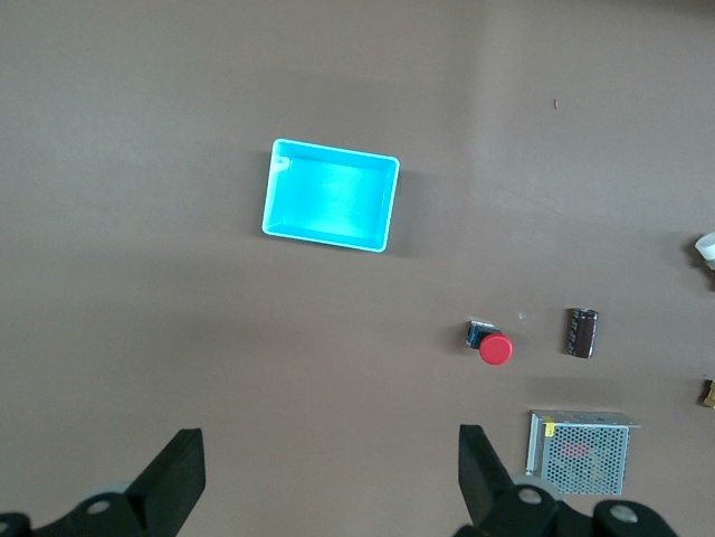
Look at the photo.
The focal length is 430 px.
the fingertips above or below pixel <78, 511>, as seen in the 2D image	above
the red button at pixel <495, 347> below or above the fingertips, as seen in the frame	above
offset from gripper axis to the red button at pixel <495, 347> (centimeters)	16.8 right, 5.5 down
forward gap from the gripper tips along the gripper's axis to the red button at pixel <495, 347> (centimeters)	34.2
